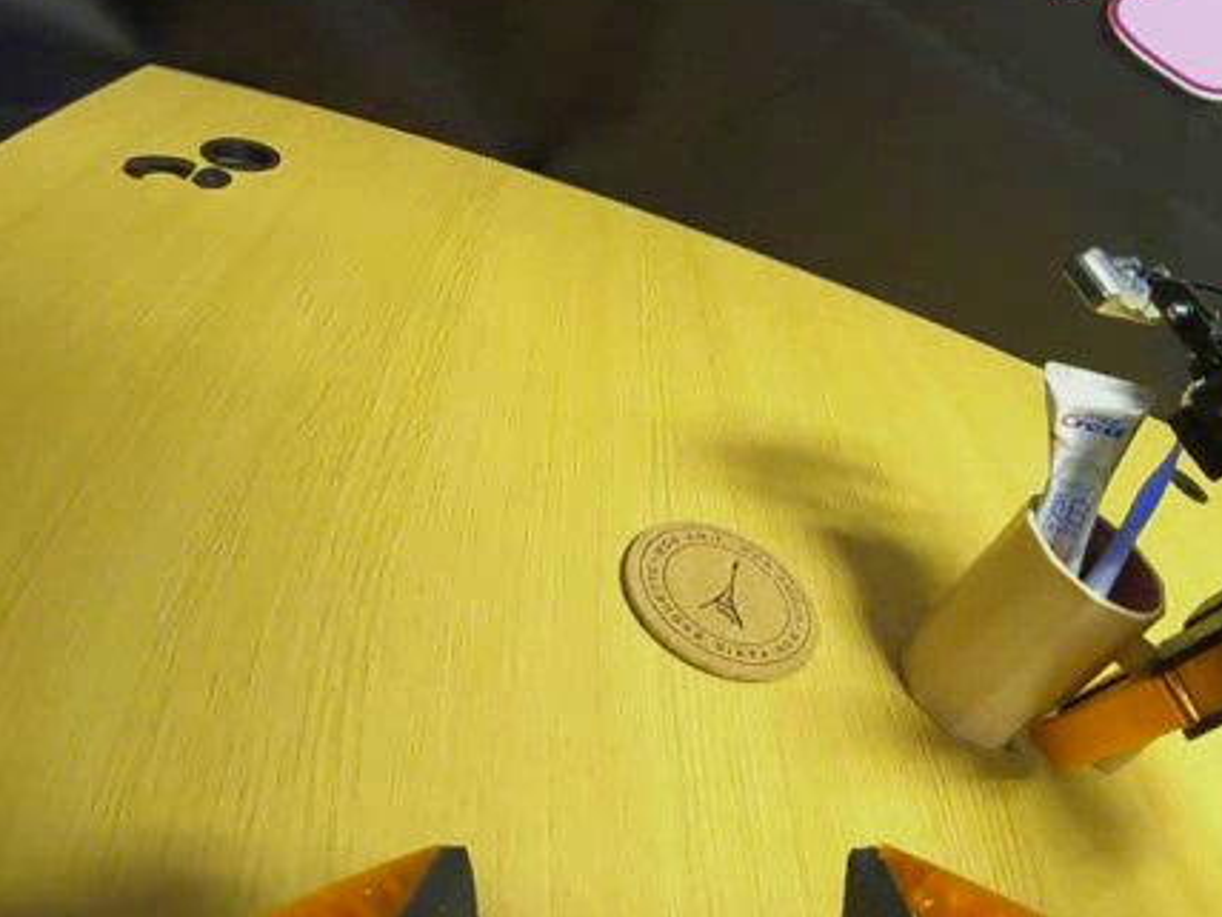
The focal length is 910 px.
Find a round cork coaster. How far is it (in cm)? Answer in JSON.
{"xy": [723, 598], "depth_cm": 37.7}
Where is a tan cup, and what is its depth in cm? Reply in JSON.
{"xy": [1006, 644], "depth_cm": 34.8}
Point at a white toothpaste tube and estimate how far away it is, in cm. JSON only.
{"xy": [1086, 449], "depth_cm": 34.8}
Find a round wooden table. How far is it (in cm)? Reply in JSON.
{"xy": [81, 609], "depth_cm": 23.9}
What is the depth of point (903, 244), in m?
0.703
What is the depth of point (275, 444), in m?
0.337
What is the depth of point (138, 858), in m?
0.189
